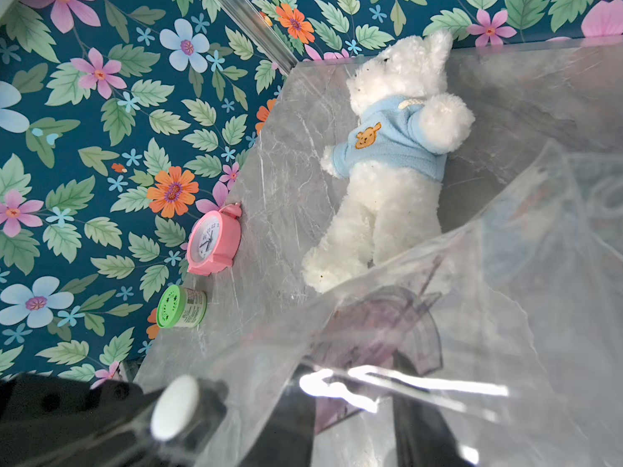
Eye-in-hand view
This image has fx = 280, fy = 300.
how wide would u say the small green-lidded jar is
Roughly is fine. Write numbers in words.

Eight centimetres

What's the camera depth reading for the small green-lidded jar? Roughly is fine. Write numbers in words.

Forty-nine centimetres

closest to cam between the white plush and the pink clock?

The white plush

